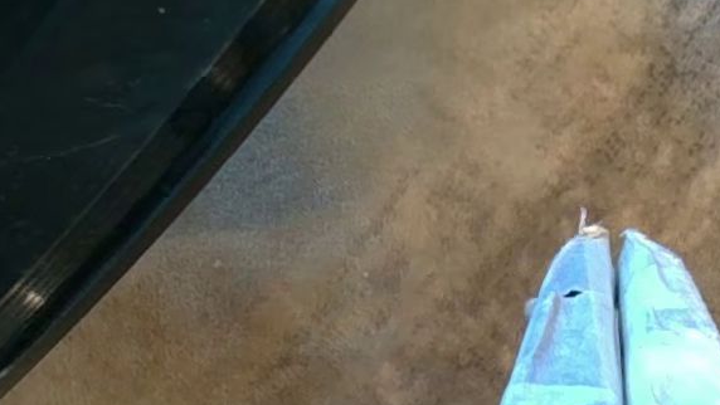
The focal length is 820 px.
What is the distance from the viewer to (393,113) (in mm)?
555

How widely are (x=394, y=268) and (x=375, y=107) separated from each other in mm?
107

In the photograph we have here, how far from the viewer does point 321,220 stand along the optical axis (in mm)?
563

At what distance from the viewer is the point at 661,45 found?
1.711 feet

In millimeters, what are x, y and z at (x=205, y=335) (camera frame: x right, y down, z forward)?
(-102, 92, 577)

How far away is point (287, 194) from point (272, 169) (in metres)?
0.019

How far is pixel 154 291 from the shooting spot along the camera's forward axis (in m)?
0.584

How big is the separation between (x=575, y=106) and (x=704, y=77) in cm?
8.7

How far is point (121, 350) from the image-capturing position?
0.588 m

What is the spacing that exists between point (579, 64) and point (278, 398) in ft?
0.991

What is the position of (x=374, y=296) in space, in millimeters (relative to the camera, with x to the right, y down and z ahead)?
(10, 64, 556)

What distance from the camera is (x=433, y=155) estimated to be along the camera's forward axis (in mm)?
549

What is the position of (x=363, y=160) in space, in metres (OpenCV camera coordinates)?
(0.004, -0.026, 0.558)

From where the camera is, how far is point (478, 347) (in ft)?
1.784

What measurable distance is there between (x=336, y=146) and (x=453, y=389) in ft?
0.592

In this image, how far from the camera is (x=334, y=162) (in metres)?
0.562

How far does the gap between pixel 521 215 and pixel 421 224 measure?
2.65 inches

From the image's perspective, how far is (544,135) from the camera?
53.6cm
